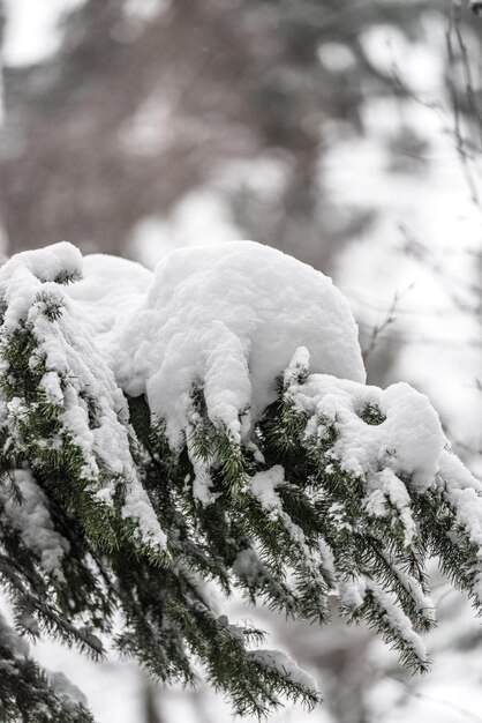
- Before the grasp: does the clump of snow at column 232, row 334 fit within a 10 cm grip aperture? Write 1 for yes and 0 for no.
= 0
